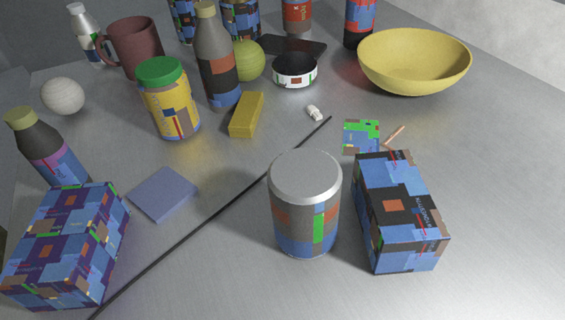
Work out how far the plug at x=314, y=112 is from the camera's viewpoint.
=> about 54.6 cm
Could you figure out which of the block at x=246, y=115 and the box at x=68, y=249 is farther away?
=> the block
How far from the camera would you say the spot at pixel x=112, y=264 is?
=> about 38.0 cm
